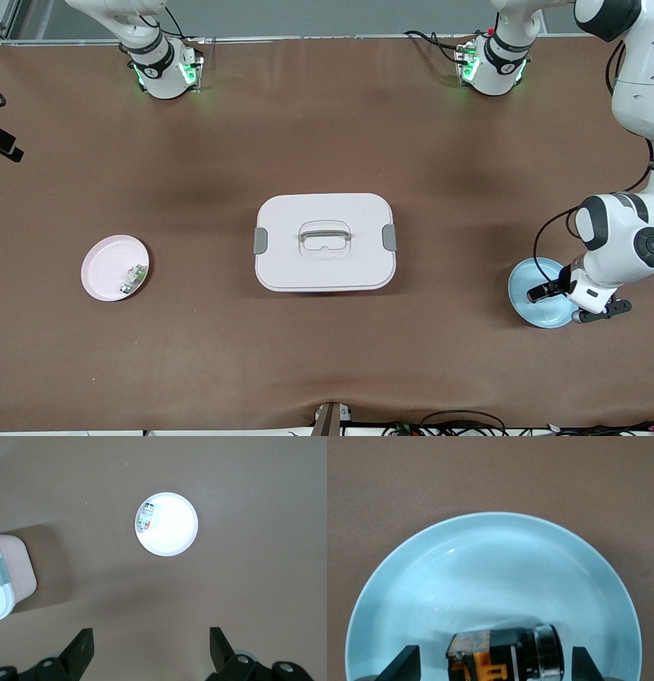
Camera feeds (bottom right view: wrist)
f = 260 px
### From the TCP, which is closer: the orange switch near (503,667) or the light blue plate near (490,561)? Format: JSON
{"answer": "orange switch"}

